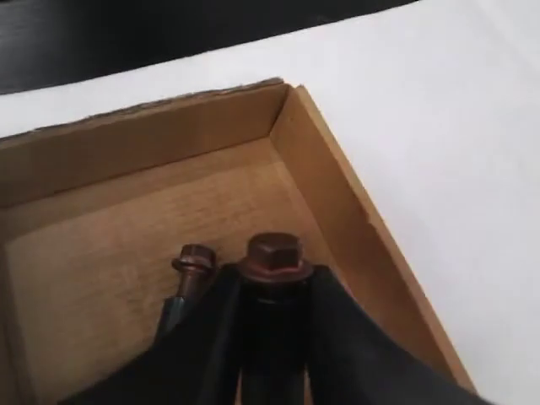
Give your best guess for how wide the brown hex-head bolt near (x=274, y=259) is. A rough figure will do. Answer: About 15 mm.
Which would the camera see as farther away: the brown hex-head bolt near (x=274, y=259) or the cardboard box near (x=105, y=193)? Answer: The cardboard box.
